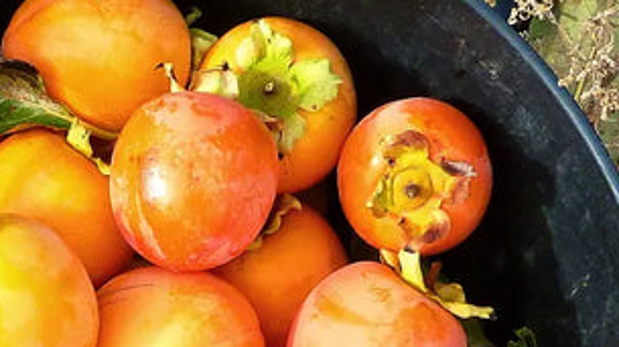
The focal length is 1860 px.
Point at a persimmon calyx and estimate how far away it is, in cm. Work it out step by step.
Position in the image: (274, 82)
Endpoints: (199, 72), (327, 104)
Apparent span = √((327 − 199)² + (104 − 72)²) = 132 px
Actual span ≈ 5.2 cm
Distance from the camera = focal length × actual span ÷ apparent span = 1860 × 5.2 ÷ 132 = 73.3 cm
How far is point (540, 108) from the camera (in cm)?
71.6
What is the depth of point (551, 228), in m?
0.731
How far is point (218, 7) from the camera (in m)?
0.777
